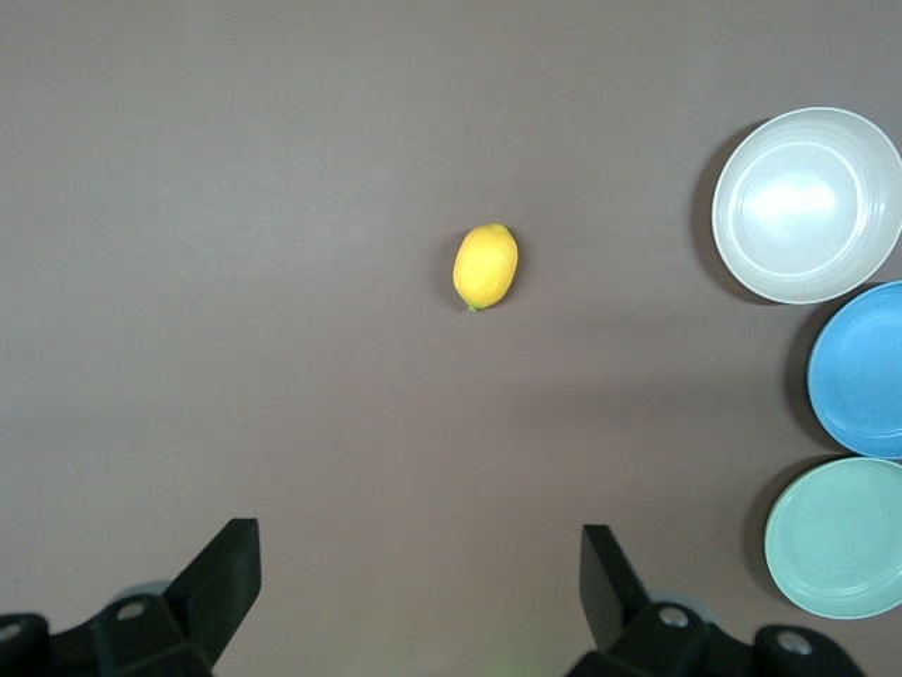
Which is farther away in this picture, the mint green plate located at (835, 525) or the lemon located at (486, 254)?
I think the mint green plate.

